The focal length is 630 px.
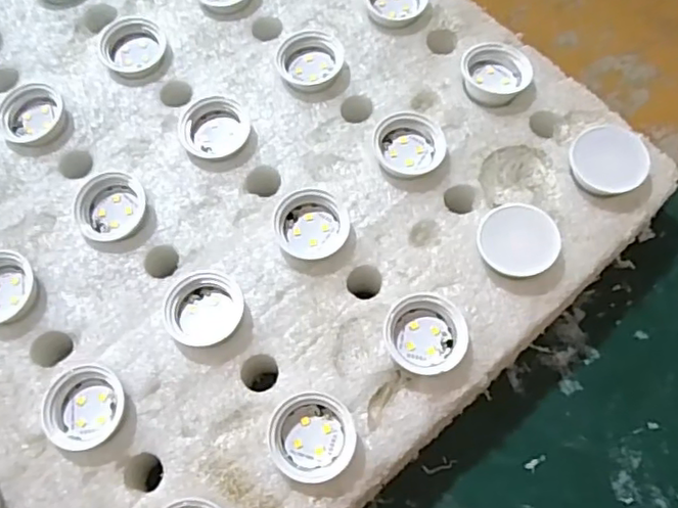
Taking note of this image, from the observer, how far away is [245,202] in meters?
0.30

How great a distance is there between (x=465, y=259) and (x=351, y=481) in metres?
0.11

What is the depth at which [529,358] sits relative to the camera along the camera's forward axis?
0.994ft

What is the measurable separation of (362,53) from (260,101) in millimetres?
60

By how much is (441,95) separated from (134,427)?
21.5 centimetres

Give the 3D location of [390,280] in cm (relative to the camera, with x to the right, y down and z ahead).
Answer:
(2.2, 1.2, 28.0)

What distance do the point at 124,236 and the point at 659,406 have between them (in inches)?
10.26

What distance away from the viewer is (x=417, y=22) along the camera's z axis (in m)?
0.34

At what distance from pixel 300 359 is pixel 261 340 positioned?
0.74 inches

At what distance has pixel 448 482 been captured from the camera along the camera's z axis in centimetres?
27.9

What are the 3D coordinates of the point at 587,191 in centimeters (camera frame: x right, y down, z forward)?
(11.5, -2.9, 29.9)

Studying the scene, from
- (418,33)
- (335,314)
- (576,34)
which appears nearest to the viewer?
(335,314)

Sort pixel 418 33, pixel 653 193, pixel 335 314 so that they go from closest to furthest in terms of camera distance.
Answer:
pixel 335 314 → pixel 653 193 → pixel 418 33

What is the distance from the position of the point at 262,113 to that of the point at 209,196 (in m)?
0.05

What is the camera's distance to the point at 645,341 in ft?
1.01

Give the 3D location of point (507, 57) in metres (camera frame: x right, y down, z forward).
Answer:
(0.085, -0.099, 0.326)

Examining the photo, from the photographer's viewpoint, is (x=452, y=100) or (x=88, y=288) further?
(x=452, y=100)

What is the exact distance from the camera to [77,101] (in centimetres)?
31.9

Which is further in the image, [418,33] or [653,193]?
[418,33]

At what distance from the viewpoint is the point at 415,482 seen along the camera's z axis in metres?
0.28

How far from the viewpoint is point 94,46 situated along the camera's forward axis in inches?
13.22

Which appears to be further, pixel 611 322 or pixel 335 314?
pixel 611 322

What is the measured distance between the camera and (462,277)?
0.28 meters
